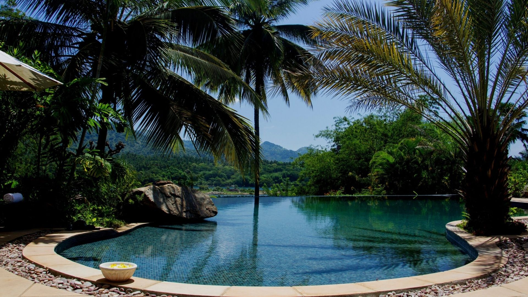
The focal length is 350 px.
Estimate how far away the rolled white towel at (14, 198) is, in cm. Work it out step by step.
Edges: (3, 198), (23, 197)
Physical size ≈ 33.0 cm
Size in the image = √((23 − 3)² + (198 − 197)²) = 20 px
Depth = focal length × physical size ÷ size in the image = 350 × 33.0 ÷ 20 = 577.5 cm
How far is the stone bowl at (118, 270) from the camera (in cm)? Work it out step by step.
Edges: (98, 266), (137, 266)
Physical size ≈ 35.6 cm
Size in the image = 137 − 98 = 39 px
Depth = focal length × physical size ÷ size in the image = 350 × 35.6 ÷ 39 = 319.5 cm
